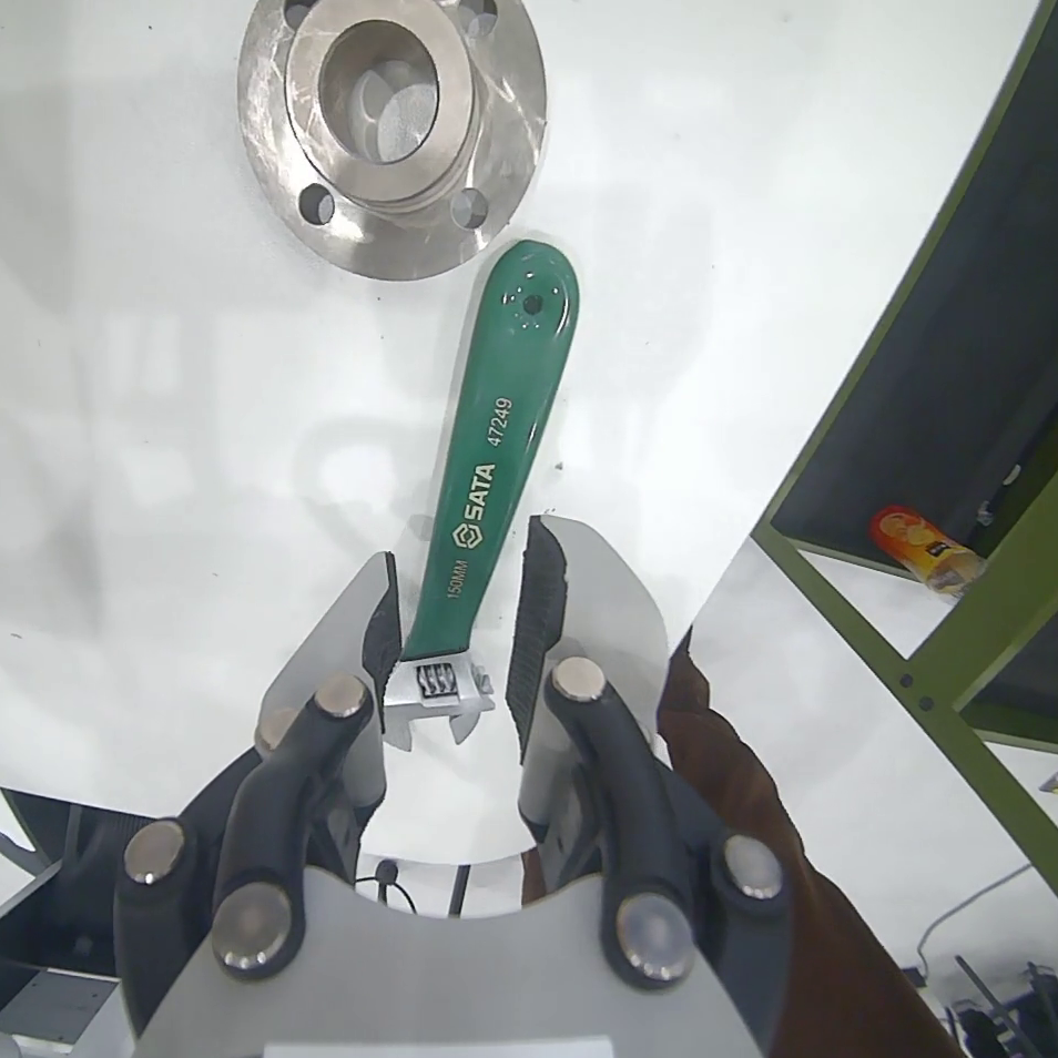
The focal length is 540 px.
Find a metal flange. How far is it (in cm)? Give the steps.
Location: (389, 123)
Edges: (244, 139), (541, 139)
Size in the image = 541 - 244 = 297 px
True size ≈ 5.6 cm
Depth = focal length × true size / size in the image = 540 × 5.6 / 297 = 10.2 cm
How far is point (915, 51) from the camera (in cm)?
8.6
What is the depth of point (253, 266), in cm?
11.4
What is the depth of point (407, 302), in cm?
11.7
